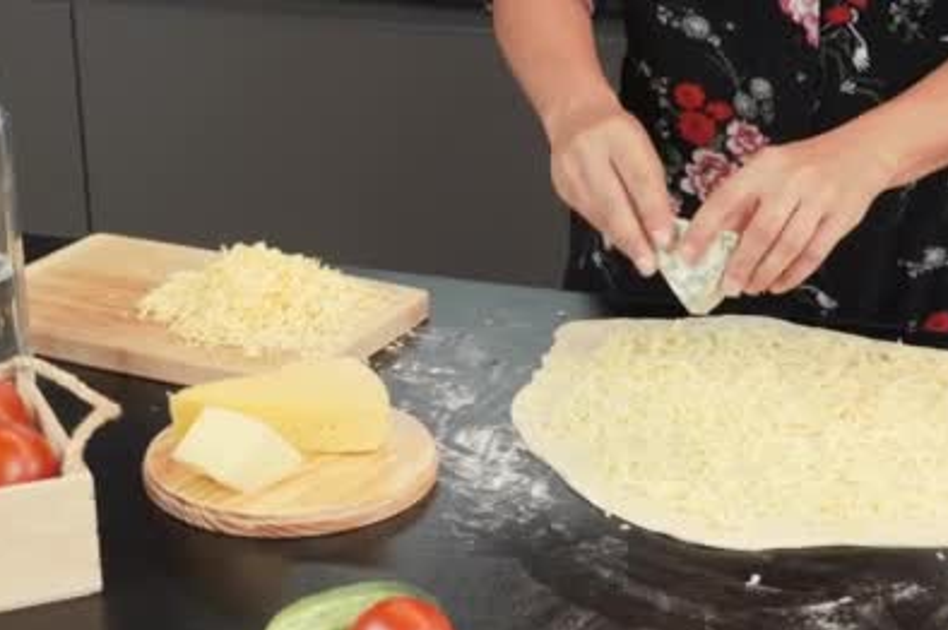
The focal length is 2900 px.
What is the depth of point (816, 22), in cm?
238.4
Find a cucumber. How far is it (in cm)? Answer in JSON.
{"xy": [326, 623], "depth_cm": 175.4}
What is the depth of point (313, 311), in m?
2.25
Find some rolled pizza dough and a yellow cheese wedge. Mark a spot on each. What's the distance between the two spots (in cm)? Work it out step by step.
Rolled pizza dough: at (797, 438), depth ≈ 207.4 cm
Yellow cheese wedge: at (301, 405), depth ≈ 198.8 cm
Difference in the image plane ≈ 35.0 cm
Depth difference = 207.4 - 198.8 = 8.6 cm
Total distance = √(difference in the image plane² + depth difference²) = √(35.0² + 8.6²) = 36.0 cm
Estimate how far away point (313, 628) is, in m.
1.75
